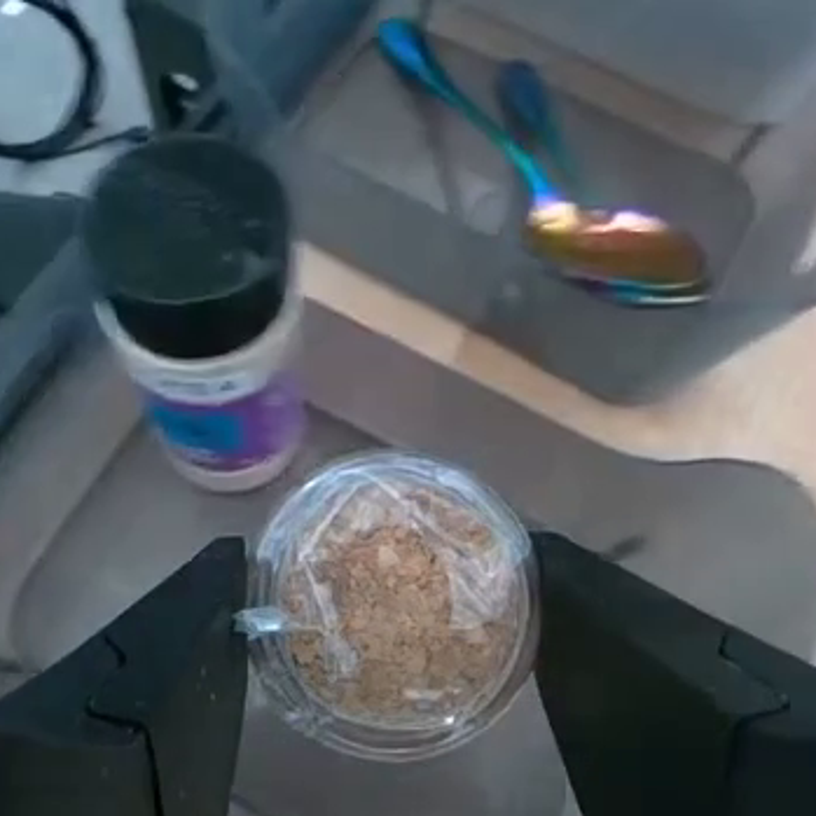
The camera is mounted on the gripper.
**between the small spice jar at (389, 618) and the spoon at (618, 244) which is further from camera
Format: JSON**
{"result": "spoon"}

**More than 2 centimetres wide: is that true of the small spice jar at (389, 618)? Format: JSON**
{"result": true}

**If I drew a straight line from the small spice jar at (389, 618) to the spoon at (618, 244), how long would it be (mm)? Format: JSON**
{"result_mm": 162}

